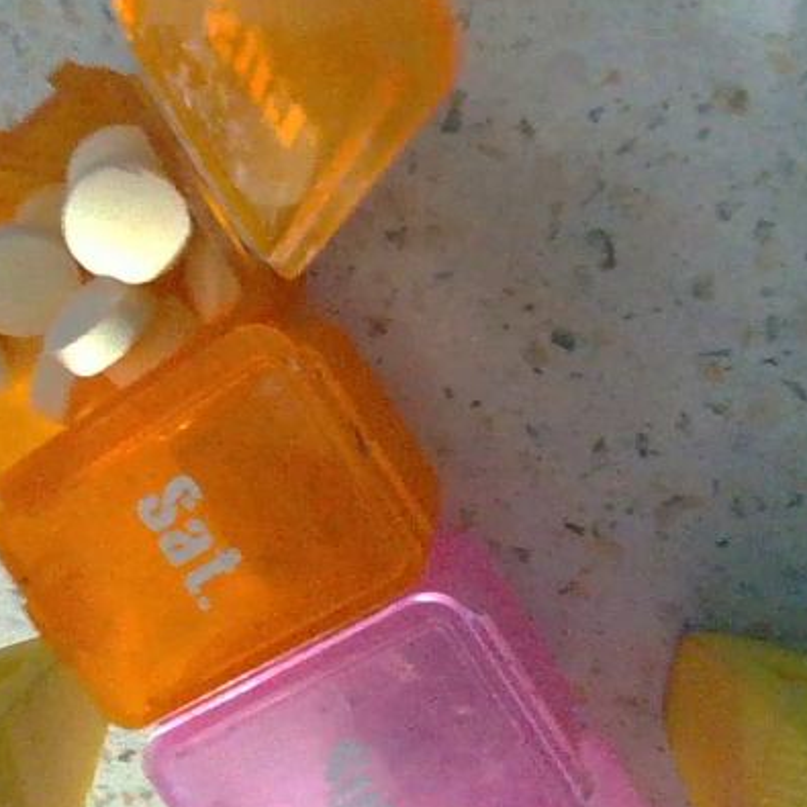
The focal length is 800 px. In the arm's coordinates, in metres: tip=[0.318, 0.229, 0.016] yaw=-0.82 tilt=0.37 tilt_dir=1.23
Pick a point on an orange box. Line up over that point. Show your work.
Orange box: pixel (219, 509)
Where the gripper would land: (386, 673)
Error right in the image ~ -0.012 m
Error up in the image ~ 0.026 m
Image right, in the arm's axes = (cos(yaw), sin(yaw)) = (cos(-0.82), sin(-0.82)) = (0.682, -0.731)
Image up, in the arm's axes = (-sin(yaw), cos(yaw)) = (0.731, 0.682)
Move = error right * image right + error up * image up = -0.012 * (0.682, -0.731) + 0.026 * (0.731, 0.682) = (0.011, 0.027) m
New position = tip + move = (0.318, 0.229) + (0.011, 0.027) = (0.329, 0.256) m
Distance to move = sqrt(0.011**2 + 0.027**2) = 0.029 m
Lined up to begin with (within 0.02 m)? 0.029 >= 0.02, so no
